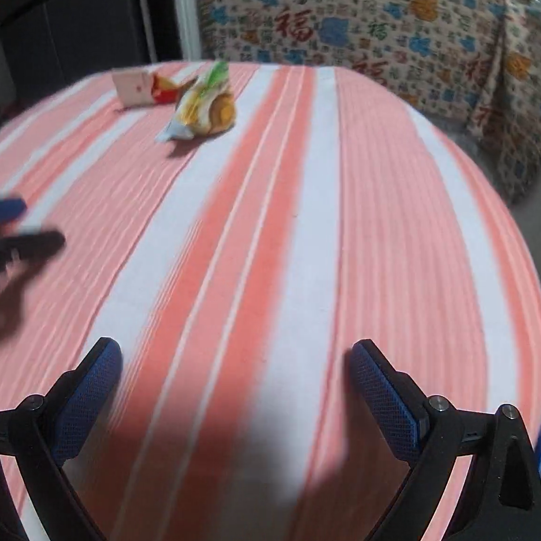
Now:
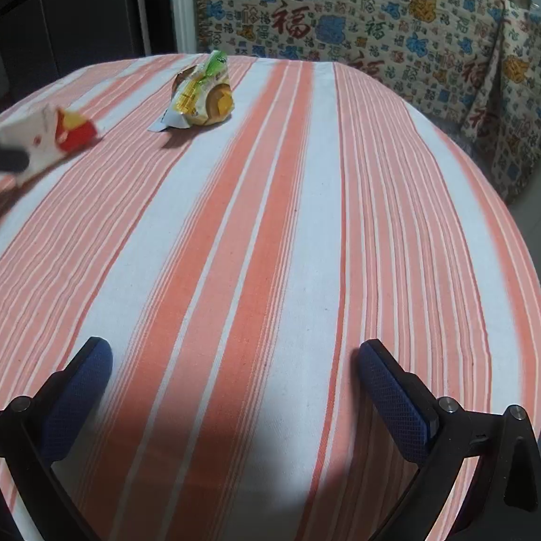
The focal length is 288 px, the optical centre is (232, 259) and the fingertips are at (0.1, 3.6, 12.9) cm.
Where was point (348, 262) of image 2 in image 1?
[345, 264]
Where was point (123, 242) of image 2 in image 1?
[132, 248]
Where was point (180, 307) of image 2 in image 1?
[185, 309]
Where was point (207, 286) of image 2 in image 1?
[210, 288]
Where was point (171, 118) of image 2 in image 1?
[175, 129]
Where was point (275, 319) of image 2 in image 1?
[274, 319]
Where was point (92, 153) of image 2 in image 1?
[101, 162]
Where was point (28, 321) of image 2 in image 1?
[42, 323]
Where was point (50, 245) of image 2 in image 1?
[63, 252]
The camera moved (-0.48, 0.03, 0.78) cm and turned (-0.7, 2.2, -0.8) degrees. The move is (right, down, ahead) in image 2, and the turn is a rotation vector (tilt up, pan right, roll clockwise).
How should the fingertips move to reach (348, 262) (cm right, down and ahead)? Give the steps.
In image 1: (345, 264)
Lens distortion: small
Corrected for the turn = (345, 264) rotated by (0.7, -2.2, 0.8) degrees = (332, 262)
Disparity in x = 332 − 348 = -16 px
Pixels from centre = 332 − 232 = 100 px
Depth = (focal length × move right − pixels from centre × move ahead) ÷ disparity = (288 × (-0.48) − 100 × 0.78) ÷ (-16) = (-138.24 − 78) ÷ (-16) = -216.24 ÷ (-16) = 13.5 cm
Right of the camera ≈ 5.8 cm
Down from the camera ≈ 0.1 cm
From the fingertips = (right, down, depth) − fingertips = (5.8, 0.1, 13.5) − (0.1, 3.6, 12.9) = (5.7, -3.5, 0.6) cm
Is that point where the fingertips would close? no
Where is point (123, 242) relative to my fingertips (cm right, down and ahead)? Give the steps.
In image 1: (132, 248)
Lens distortion: small
Corrected for the turn = (132, 248) rotated by (0.7, -2.2, 0.8) degrees = (120, 243)
Disparity in x = 120 − 123 = -3 px, too small to triangulate
Depth by eye ≈ 14.4 cm
Right of the camera ≈ -5.7 cm
Down from the camera ≈ -0.9 cm
From the fingertips = (right, down, depth) − fingertips = (-5.7, -0.9, 14.4) − (0.1, 3.6, 12.9) = (-5.8, -4.5, 1.5) cm
Is that point where the fingertips would close? no
